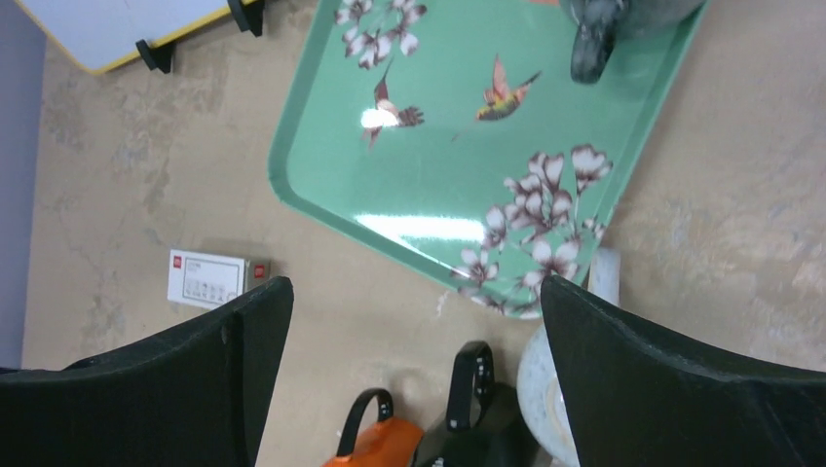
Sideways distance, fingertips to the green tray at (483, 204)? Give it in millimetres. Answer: 51 millimeters to the right
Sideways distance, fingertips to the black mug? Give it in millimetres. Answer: 42 millimeters to the right
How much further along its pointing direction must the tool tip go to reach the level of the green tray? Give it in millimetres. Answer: 148 millimeters
